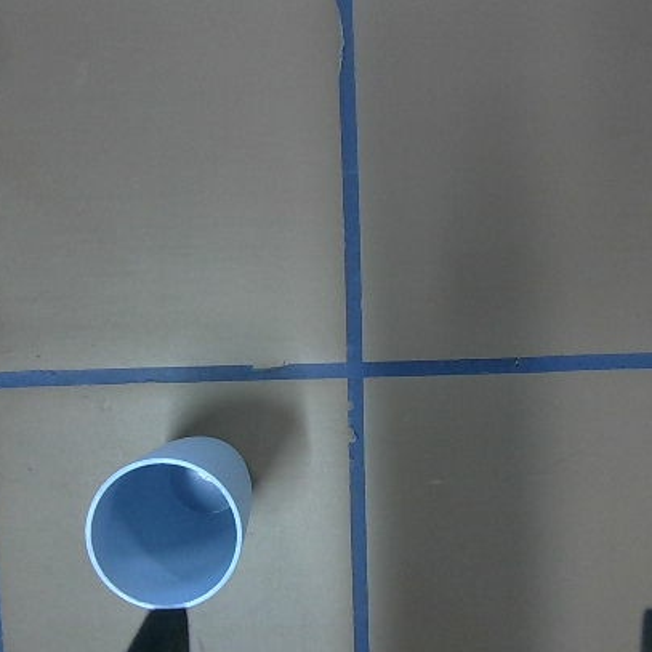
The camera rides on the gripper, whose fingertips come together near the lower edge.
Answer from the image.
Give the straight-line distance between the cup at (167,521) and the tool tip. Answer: 31.9 centimetres.
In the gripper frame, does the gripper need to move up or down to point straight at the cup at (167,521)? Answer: Down.
